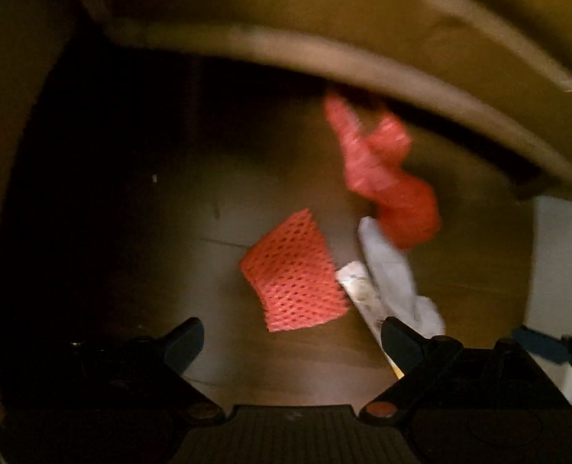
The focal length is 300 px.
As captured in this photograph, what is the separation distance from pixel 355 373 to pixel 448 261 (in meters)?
0.148

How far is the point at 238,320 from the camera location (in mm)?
257

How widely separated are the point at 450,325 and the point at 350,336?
111 mm

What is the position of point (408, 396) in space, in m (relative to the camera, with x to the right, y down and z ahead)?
(0.029, 0.039, 0.059)

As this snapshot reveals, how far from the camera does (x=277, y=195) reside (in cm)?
26.4

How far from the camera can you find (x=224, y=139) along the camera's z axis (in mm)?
263

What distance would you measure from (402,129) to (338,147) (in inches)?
2.96

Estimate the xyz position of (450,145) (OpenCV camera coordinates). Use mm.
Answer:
(181, -97, 287)

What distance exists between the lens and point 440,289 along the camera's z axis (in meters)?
0.271

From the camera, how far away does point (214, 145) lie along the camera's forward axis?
0.261m

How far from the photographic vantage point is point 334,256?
0.868ft

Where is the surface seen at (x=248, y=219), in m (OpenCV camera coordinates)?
(-0.033, -0.011, 0.260)

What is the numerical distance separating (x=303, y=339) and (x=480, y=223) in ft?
0.747

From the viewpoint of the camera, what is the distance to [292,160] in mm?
268

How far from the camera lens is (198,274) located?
25.4 cm

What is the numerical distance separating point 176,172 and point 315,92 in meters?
0.156

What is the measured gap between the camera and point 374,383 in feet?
0.888

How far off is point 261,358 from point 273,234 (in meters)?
0.115
